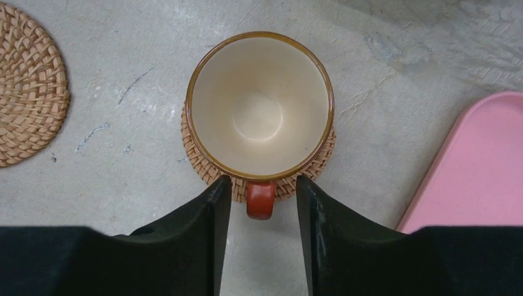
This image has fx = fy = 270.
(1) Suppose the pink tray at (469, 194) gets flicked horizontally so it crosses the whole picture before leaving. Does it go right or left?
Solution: left
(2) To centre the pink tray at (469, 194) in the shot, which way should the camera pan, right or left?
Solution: right
